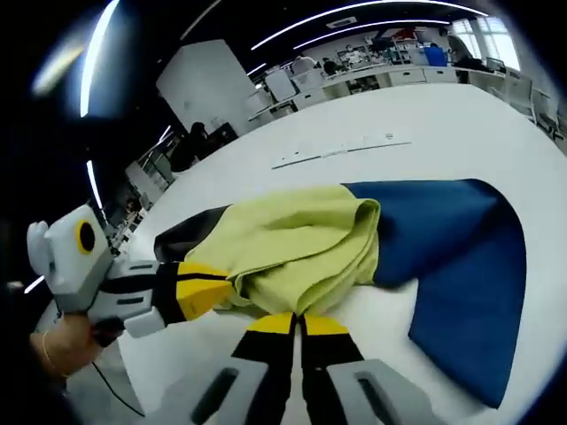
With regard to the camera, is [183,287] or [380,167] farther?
[380,167]

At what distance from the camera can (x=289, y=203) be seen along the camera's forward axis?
0.763 ft

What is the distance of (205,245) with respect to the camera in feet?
0.964

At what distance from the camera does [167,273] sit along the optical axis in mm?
131

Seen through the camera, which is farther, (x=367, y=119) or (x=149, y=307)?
(x=367, y=119)

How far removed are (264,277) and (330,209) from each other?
0.081m

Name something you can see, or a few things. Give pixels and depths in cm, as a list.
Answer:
- worktop (354, 124): 39.3 cm
- blue template (452, 257): 11.1 cm

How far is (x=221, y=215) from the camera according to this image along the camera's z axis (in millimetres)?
335

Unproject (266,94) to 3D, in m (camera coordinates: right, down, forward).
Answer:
(-0.361, -1.740, 1.992)

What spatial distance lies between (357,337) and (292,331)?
6.2 cm

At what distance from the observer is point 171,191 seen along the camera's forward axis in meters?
1.163

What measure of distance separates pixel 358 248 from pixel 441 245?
7.1cm

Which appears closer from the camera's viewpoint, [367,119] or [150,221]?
[367,119]

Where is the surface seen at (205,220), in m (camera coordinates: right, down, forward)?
(-0.179, -0.013, 0.348)

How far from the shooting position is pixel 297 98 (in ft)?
5.932

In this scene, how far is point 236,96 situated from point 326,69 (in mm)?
3325

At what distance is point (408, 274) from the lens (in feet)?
0.400

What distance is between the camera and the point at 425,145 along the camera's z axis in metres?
0.222
